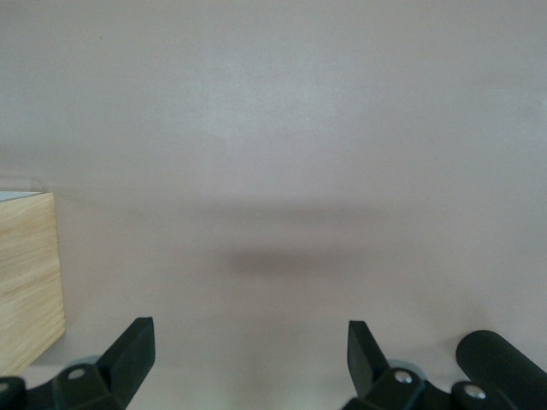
**Question:** Tell me the distance between the surface at <382, 287> and the cabinet seen at <30, 278>.
A) 38 inches
B) 13 inches
C) 23 inches
D) 66 inches
**Answer:** C

**Question:** What is the distance between the camera and the surface at <257, 55>?
A) 10 inches
B) 41 inches
C) 84 inches
D) 20 inches
**Answer:** D

**Question:** Report the depth value at the cabinet seen at <30, 278>.
A) 5 inches
B) 10 inches
C) 3 inches
D) 20 inches
**Answer:** D

**Question:** camera to the surface at <377, 37> distance pls
A) 31 inches
B) 20 inches
C) 13 inches
D) 47 inches
**Answer:** B

